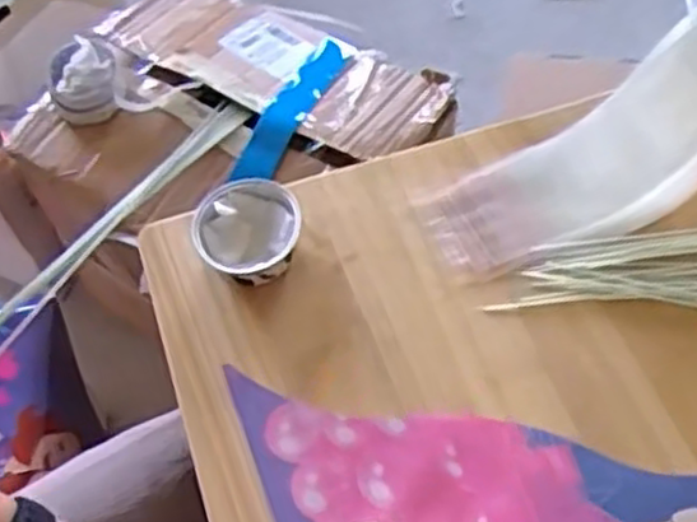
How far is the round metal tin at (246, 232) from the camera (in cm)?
69.9
